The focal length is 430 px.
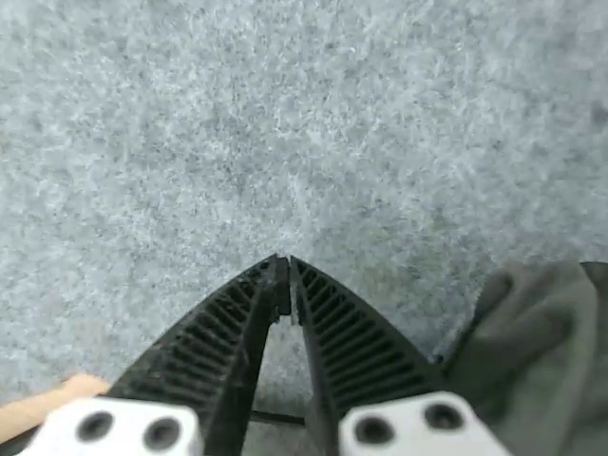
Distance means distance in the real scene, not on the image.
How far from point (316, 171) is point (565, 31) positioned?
0.087 meters

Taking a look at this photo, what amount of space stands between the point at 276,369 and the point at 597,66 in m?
0.148

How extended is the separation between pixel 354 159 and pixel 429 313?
6.5cm

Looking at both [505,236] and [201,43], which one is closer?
[201,43]

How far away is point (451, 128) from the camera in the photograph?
13.9 centimetres

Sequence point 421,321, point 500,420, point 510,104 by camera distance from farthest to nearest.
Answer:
point 421,321
point 510,104
point 500,420

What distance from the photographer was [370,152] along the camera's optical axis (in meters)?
0.140

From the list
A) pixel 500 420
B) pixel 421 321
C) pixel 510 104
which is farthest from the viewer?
pixel 421 321

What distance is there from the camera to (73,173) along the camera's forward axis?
137mm

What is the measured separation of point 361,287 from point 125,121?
0.096 meters

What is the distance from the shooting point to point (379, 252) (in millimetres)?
151

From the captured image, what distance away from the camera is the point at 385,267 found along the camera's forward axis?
0.153 metres

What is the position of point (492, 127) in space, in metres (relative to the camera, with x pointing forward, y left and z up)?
(0.139, -0.062, 0.030)

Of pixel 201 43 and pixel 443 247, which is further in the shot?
pixel 443 247

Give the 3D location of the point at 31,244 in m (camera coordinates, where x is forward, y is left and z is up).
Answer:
(0.144, 0.089, -0.007)

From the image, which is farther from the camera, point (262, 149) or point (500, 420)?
point (262, 149)

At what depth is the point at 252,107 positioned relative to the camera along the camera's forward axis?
0.134 meters

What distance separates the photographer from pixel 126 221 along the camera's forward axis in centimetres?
14.3

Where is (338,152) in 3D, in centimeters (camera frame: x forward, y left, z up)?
(13.9, -1.3, 2.3)

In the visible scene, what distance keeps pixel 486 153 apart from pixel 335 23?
2.51 inches

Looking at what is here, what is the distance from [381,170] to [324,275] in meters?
0.042

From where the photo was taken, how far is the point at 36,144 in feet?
0.440

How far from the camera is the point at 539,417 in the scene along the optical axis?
4.20 inches
